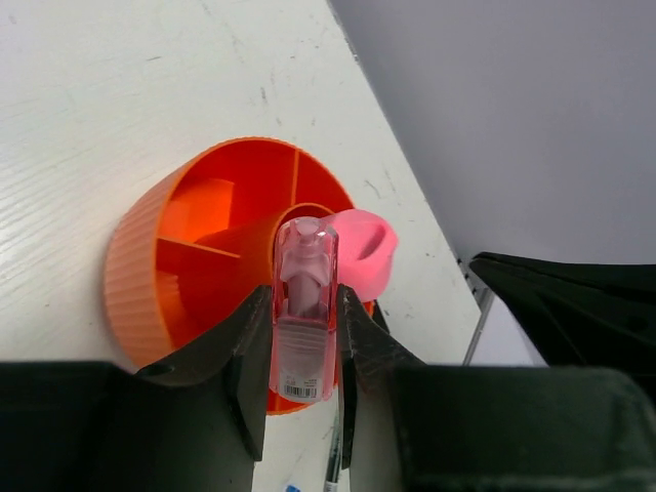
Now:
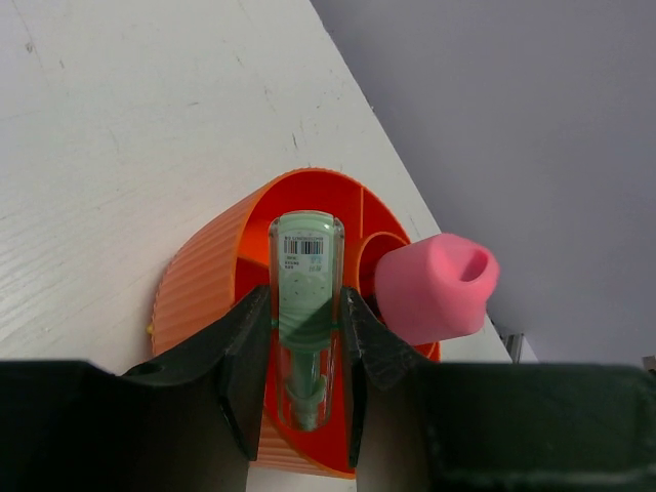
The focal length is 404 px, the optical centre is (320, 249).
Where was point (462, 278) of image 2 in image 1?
[358, 257]
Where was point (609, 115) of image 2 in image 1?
[596, 74]
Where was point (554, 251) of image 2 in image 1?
[531, 210]
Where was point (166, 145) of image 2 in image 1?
[124, 102]
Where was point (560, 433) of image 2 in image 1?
on the gripper
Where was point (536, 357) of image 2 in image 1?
[508, 310]
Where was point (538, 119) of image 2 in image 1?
[524, 75]
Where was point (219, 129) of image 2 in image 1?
[182, 84]
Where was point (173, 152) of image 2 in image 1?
[132, 109]
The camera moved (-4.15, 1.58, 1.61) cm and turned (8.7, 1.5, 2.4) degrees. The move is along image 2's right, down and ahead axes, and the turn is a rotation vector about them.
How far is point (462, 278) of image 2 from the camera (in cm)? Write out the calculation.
In image 1: (358, 257)
Lens distortion: small
Corrected for the turn = (358, 257) rotated by (-8.7, -1.5, -2.4) degrees = (349, 318)
Disparity in x = 349 - 462 = -113 px
Pixels from centre = 349 - 320 = 29 px
Depth = (focal length · move right - pixels from centre · move ahead) / disparity = (404 · (-4.15) - 29 · 1.61) / (-113) = (-1676.6 - 46.69) / (-113) = -1723.29 / (-113) = 15.3 cm
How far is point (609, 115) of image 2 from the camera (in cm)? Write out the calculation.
In image 1: (596, 74)
Lens distortion: small
Corrected for the turn = (596, 74) rotated by (-8.7, -1.5, -2.4) degrees = (561, 135)
Disparity in x = 561 - 609 = -48 px
Pixels from centre = 561 - 320 = 241 px
Depth = (focal length · move right - pixels from centre · move ahead) / disparity = (404 · (-4.15) - 241 · 1.61) / (-48) = (-1676.6 - 388.01) / (-48) = -2064.61 / (-48) = 43.0 cm
